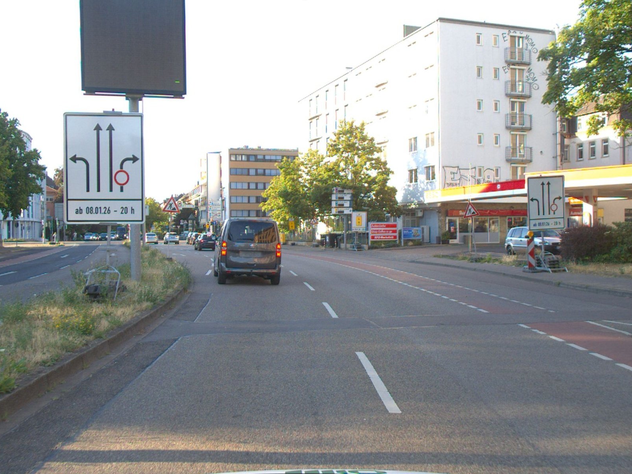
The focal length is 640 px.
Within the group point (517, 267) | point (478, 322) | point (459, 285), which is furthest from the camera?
point (517, 267)

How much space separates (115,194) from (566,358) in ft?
27.3

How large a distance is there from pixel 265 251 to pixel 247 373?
1139 cm

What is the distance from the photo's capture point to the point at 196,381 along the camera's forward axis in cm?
671

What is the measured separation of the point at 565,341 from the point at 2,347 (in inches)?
295

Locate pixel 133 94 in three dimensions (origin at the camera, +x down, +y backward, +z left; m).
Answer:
(-3.32, -15.49, 4.47)

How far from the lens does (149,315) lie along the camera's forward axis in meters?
10.4

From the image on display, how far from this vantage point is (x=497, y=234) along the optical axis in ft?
186

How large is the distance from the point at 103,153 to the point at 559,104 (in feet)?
45.5

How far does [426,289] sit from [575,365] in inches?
378

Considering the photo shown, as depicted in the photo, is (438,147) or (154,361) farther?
(438,147)

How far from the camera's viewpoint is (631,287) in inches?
686

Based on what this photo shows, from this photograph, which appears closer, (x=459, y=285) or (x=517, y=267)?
(x=459, y=285)

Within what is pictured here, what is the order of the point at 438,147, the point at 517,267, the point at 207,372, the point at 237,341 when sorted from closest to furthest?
1. the point at 207,372
2. the point at 237,341
3. the point at 517,267
4. the point at 438,147

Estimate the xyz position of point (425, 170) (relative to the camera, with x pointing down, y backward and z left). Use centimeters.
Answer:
(-567, -5695, -975)

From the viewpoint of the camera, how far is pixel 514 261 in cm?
2836

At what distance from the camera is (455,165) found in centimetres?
5506

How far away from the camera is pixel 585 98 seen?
809 inches

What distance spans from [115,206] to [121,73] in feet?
15.1

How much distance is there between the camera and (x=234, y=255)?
18.1 m

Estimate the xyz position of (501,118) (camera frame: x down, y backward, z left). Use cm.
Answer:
(-998, -5680, -1645)

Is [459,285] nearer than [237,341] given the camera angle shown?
No

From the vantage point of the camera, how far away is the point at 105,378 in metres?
6.57
